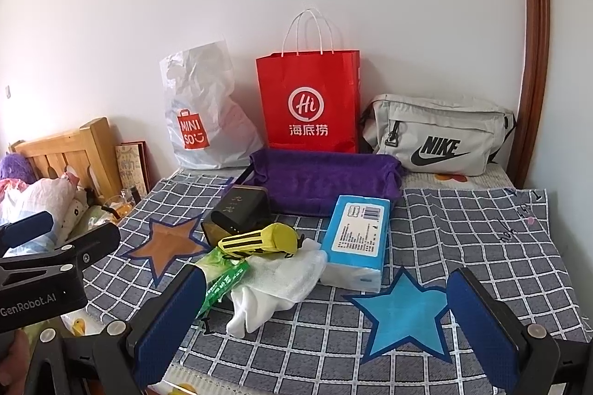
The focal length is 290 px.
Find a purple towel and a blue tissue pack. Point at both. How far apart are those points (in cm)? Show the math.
Purple towel: pixel (303, 183), depth ~ 63.4 cm
Blue tissue pack: pixel (355, 242), depth ~ 39.7 cm
Gap across the image ~ 12.5 cm
Depth gap = 63.4 - 39.7 = 23.7 cm
Distance = sqrt(gap across the image**2 + depth gap**2) = sqrt(12.5**2 + 23.7**2) = 26.8 cm
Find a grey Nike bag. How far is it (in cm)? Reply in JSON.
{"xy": [452, 136], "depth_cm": 61.0}
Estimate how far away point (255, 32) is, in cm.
67.7
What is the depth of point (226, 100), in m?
0.62
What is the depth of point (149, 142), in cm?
91.2
